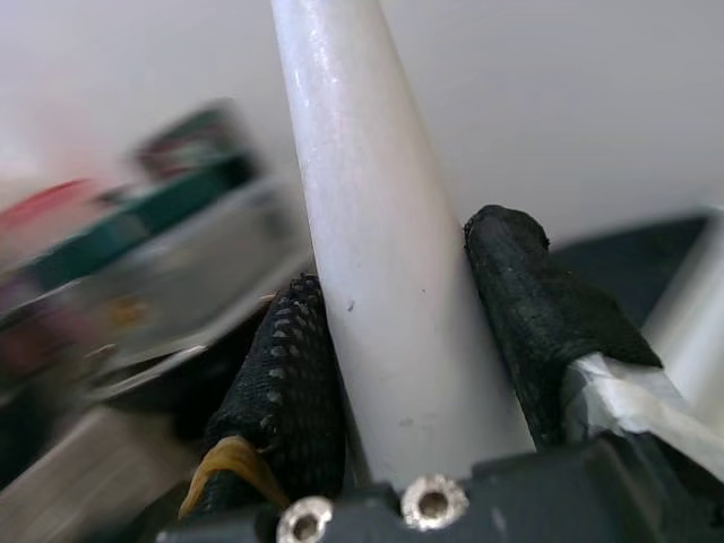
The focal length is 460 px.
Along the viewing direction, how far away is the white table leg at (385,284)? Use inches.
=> Roughly 3.2 inches.
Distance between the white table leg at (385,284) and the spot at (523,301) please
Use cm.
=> roughly 2.4 centimeters
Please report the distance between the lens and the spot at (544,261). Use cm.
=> It's roughly 7.0 centimeters from the lens.
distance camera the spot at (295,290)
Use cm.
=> 8.5 centimeters, roughly.
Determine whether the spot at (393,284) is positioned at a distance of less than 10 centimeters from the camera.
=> Yes.
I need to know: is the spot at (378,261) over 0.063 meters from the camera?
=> Yes.
